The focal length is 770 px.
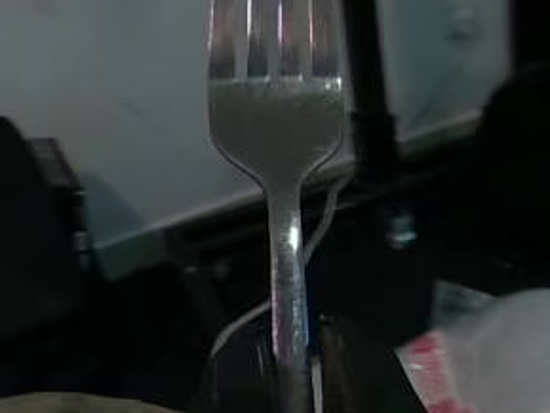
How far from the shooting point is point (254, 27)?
0.134 metres

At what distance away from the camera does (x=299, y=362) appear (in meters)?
0.089

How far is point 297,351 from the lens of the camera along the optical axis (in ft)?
0.297

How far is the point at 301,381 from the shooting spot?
8.8 centimetres

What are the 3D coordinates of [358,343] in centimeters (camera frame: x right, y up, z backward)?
(0.9, -1.6, -8.9)

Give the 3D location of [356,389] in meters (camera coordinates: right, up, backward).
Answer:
(0.009, -0.019, -0.082)

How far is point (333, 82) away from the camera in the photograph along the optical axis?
126mm

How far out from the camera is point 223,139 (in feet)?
0.405

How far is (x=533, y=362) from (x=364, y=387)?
875 millimetres

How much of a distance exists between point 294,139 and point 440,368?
86.9cm

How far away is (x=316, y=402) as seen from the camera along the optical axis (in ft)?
0.296

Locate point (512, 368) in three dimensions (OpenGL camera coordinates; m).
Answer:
(0.269, -0.185, -0.902)

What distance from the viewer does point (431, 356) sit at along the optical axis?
37.63 inches

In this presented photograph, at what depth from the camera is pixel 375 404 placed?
0.080 m
